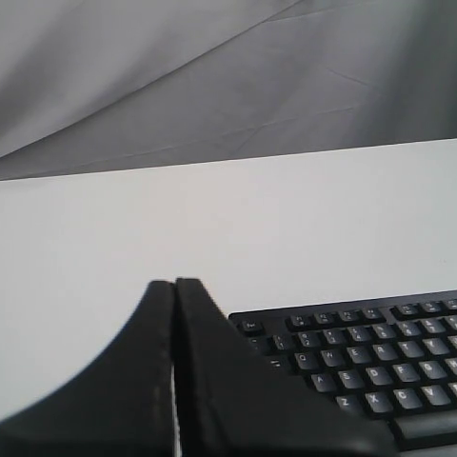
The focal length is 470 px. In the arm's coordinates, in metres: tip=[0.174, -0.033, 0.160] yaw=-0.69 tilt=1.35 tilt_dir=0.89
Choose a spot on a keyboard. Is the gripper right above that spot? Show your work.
Keyboard: at (393, 359)
Spot straight below the gripper: below the image
Gap right in the image ≈ 0.149 m
Gap up in the image ≈ 0.134 m
Image right, in the arm's axes = (cos(yaw), sin(yaw)) = (cos(-0.69), sin(-0.69)) = (0.771, -0.637)
Image up, in the arm's axes = (-sin(yaw), cos(yaw)) = (0.637, 0.771)
Move = gap right × image right + gap up × image up = 0.149 × (0.771, -0.637) + 0.134 × (0.637, 0.771) = (0.200, 0.008) m
Goal = tip + move = (0.174, -0.033) + (0.200, 0.008) = (0.374, -0.025) m
Distance to move = √(0.200² + 0.008²) = 0.200 m
Lined up (within 0.02 m)? 0.200 ≥ 0.02, so no
